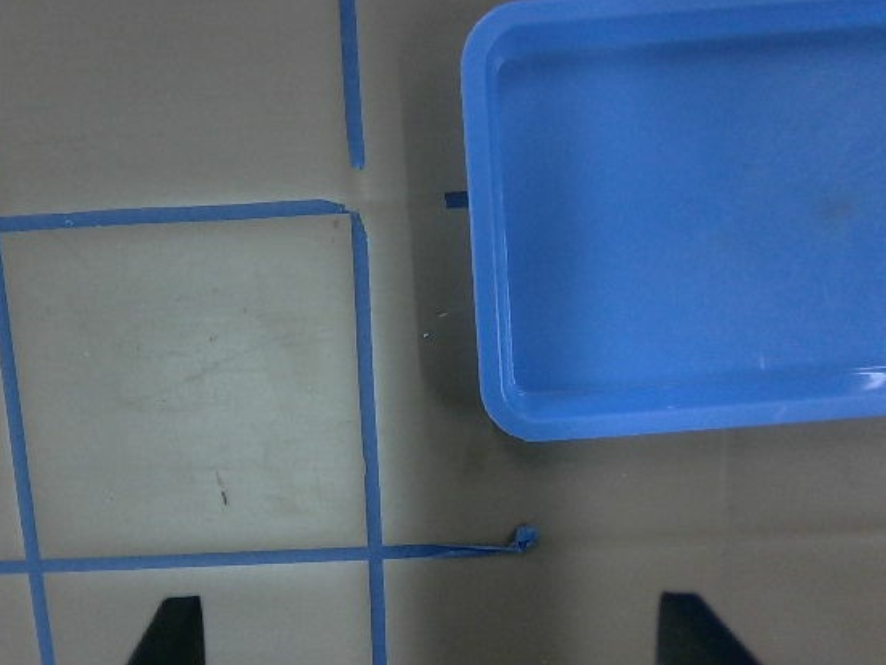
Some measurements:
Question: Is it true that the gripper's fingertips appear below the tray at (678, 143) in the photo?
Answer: Yes.

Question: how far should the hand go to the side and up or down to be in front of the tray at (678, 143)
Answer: 17.5 centimetres to the right, then 14.2 centimetres up.

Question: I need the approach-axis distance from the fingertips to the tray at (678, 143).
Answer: Roughly 32.7 centimetres.

